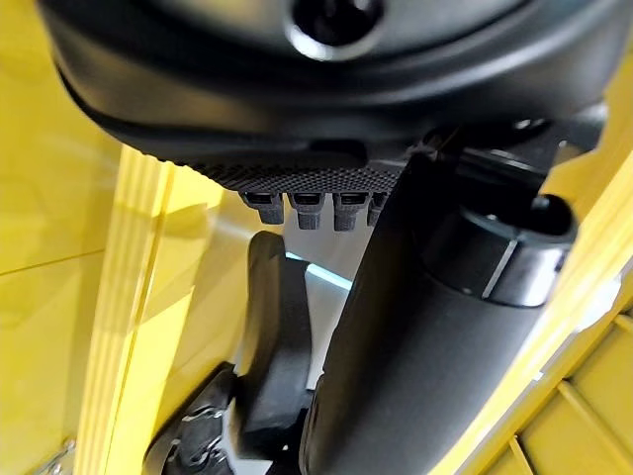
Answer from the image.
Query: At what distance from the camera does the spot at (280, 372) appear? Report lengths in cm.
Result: About 14.9 centimetres
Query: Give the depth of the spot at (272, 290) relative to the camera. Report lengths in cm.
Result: About 14.2 centimetres
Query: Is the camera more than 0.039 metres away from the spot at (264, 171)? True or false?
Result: True
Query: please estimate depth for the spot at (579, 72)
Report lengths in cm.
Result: About 4.0 centimetres
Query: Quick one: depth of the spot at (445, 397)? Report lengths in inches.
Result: About 2.5 inches
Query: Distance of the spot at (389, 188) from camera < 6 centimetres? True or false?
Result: False
